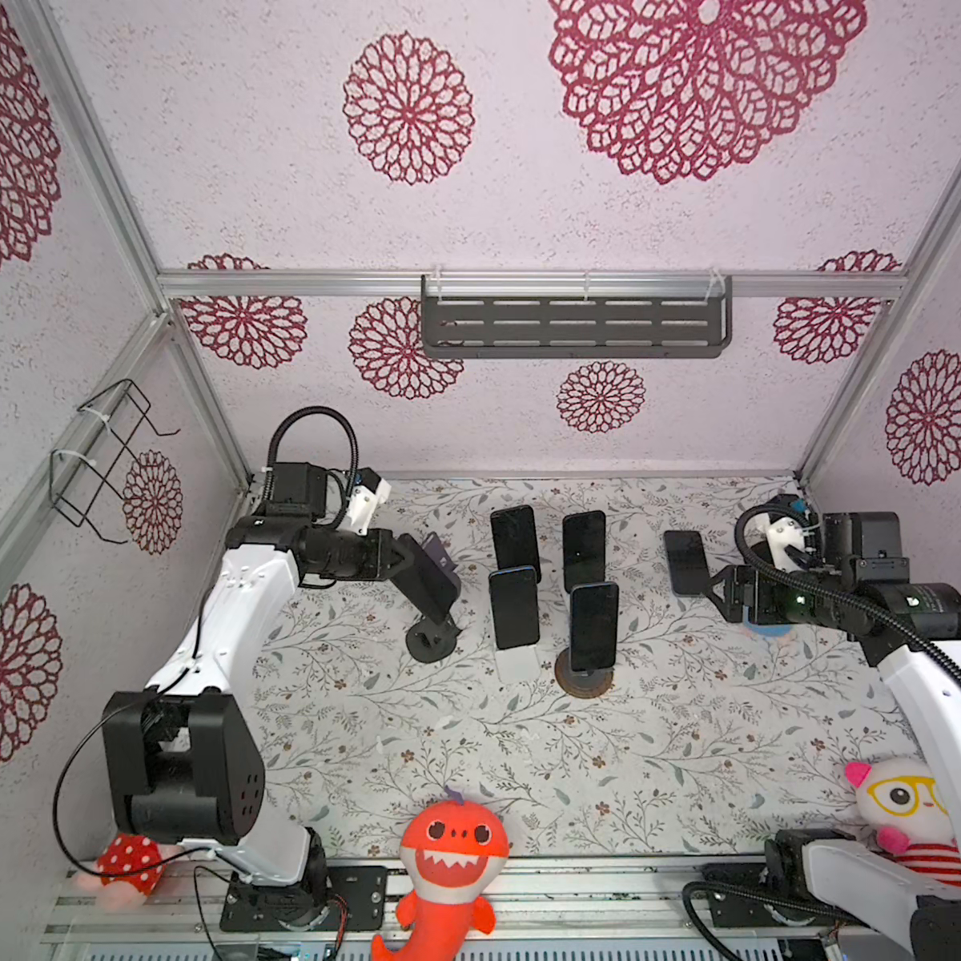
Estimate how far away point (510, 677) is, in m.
0.947
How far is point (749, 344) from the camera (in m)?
1.059
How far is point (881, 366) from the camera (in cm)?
104.9
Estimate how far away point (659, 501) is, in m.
1.202
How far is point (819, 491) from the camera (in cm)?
126.7
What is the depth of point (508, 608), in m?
0.902
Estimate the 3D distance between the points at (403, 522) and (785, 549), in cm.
71.4
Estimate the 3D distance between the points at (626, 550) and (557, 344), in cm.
40.0
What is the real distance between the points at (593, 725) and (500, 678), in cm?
16.1
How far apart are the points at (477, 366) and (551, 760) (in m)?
0.687
